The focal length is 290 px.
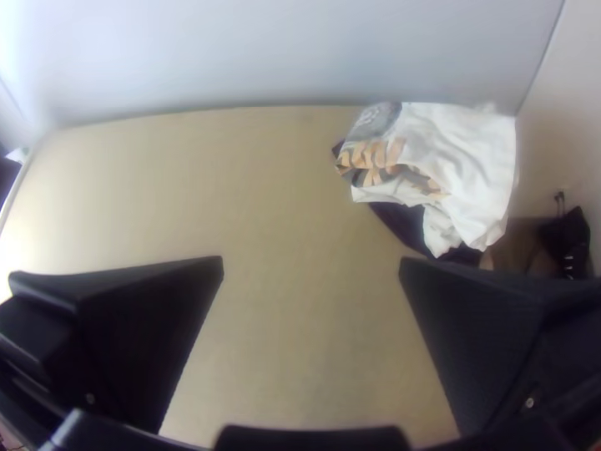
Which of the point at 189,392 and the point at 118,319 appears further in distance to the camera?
the point at 189,392

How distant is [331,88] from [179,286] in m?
0.675

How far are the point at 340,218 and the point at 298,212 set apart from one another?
0.222ft

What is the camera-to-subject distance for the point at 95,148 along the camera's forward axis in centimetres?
57.8

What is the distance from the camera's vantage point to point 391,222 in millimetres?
428

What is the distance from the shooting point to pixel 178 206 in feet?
1.568

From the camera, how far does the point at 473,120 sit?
0.331 m

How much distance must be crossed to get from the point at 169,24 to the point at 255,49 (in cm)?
22.2

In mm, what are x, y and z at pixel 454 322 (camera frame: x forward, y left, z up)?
(72, -44, -30)

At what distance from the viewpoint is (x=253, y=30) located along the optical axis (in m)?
0.510

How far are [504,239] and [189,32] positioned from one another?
1.594 m

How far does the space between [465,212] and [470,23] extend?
0.461 metres

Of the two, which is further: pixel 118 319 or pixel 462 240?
pixel 462 240

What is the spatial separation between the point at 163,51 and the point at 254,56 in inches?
9.41

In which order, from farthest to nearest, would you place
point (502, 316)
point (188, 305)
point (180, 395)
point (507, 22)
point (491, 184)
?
point (507, 22) > point (180, 395) > point (491, 184) > point (188, 305) > point (502, 316)

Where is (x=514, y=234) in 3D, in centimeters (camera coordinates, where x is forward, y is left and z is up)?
(122.7, -114.0, -8.4)

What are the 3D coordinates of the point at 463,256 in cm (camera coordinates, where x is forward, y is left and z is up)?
(36.9, -23.6, -5.2)

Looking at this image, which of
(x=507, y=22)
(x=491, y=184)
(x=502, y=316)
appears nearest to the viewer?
(x=502, y=316)

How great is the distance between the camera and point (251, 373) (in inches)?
13.80

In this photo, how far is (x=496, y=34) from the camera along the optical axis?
428 millimetres

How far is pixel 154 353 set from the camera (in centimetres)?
6.7

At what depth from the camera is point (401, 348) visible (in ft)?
1.143

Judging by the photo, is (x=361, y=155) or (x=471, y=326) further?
(x=361, y=155)
